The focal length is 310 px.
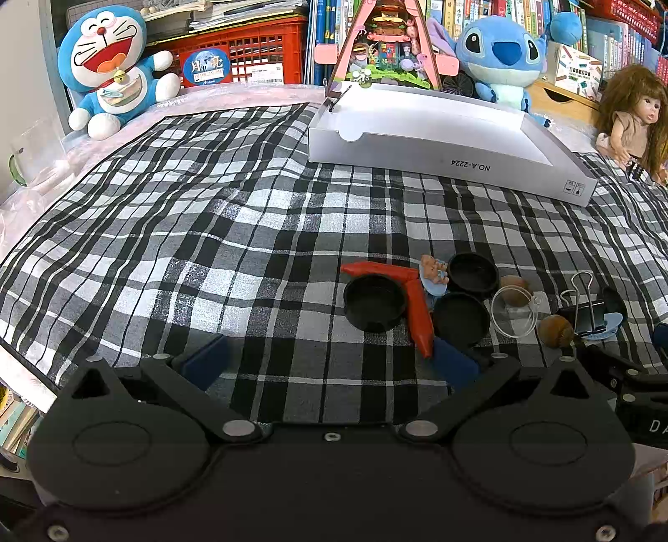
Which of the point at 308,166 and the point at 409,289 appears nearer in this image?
the point at 409,289

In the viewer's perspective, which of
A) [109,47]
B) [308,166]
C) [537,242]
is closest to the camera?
[537,242]

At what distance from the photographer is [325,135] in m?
0.259

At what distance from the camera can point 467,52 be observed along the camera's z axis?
1.210 feet

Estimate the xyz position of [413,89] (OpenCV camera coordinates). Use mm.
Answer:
(122, -259, 403)

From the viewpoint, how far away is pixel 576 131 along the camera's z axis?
44.0cm

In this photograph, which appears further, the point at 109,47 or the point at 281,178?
the point at 109,47

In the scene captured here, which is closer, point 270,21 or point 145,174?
point 145,174

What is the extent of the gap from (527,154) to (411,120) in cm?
16.1

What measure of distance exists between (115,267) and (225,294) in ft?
0.318

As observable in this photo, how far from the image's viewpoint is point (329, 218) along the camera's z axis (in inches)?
8.76

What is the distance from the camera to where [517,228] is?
0.714ft

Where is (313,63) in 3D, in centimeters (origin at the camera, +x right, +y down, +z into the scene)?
(-3.2, -35.5, 47.5)

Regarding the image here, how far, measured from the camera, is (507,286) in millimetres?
162

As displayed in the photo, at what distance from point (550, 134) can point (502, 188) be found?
0.183m

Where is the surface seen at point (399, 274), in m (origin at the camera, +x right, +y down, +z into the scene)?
(0.039, 0.007, 0.177)

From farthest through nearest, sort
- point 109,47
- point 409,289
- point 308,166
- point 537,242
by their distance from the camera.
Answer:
point 109,47 > point 308,166 > point 537,242 > point 409,289

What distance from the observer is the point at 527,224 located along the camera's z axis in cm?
22.4

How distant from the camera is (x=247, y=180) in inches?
10.19

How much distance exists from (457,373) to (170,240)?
190 millimetres

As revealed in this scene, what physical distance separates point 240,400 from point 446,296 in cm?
12.3

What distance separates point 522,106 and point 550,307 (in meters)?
0.393

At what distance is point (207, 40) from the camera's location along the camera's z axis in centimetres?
43.9
